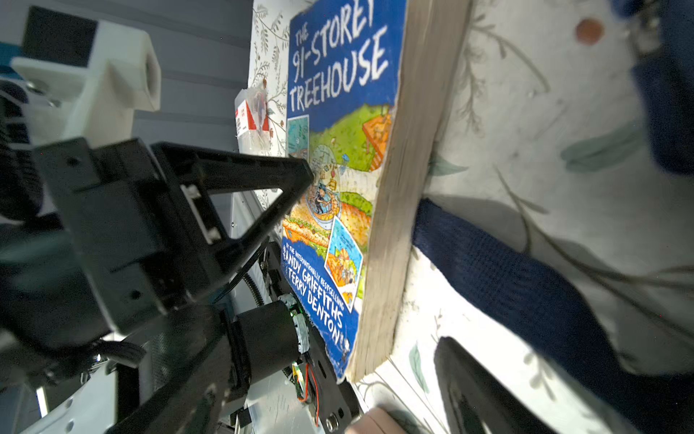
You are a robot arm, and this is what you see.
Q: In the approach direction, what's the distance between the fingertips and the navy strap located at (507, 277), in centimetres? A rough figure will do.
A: That'd be 1 centimetre.
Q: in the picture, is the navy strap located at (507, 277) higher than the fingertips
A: Yes.
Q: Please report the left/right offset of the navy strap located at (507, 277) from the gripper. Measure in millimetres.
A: Probably 66 millimetres right.
